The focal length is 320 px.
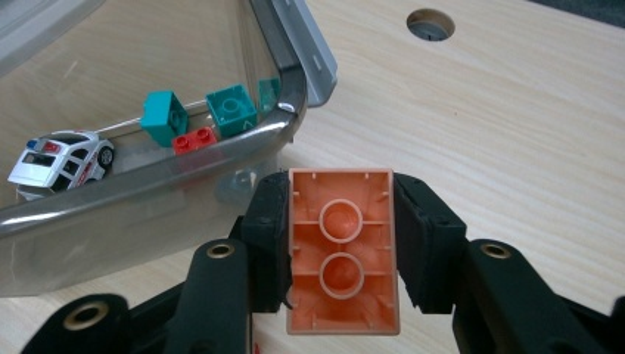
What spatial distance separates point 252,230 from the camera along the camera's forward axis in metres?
0.072

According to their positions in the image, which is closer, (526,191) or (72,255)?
(72,255)

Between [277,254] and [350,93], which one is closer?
[277,254]

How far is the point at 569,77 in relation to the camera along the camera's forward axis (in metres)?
0.301

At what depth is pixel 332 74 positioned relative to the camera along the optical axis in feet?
0.511

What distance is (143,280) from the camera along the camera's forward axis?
0.223 meters

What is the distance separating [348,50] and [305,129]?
0.102m

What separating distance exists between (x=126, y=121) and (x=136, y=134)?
20 mm

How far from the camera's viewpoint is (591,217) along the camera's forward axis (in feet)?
0.792

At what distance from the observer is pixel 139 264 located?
0.228 m

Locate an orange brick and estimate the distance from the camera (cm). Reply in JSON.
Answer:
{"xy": [342, 248], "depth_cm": 9.1}

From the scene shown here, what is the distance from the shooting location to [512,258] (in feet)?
0.214

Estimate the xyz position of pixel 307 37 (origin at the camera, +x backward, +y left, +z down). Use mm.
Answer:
(-170, 2, -74)

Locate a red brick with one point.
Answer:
(196, 140)

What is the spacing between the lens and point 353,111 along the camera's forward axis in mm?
285

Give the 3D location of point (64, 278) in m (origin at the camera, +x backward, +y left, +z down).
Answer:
(-0.200, 0.156, 0.064)

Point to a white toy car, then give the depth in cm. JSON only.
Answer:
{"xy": [64, 161], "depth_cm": 21.8}

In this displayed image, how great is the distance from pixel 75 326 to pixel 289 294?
0.159ft

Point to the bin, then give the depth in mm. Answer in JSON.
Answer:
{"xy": [149, 199], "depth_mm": 116}

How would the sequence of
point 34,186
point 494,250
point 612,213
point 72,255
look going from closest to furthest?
point 494,250 → point 72,255 → point 34,186 → point 612,213

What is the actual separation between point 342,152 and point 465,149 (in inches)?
4.04
